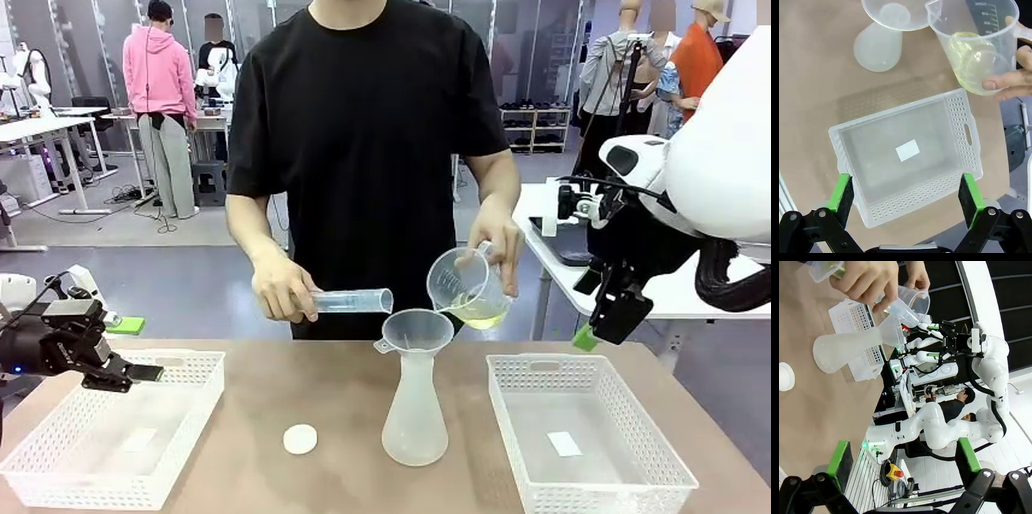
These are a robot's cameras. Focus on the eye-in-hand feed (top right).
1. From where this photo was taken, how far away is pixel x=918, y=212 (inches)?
17.9
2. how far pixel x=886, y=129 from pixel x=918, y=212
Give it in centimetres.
23.1
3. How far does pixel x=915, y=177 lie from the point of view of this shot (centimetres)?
44.7
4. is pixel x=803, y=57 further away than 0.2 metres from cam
Yes.
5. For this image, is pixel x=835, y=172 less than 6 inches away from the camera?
No.
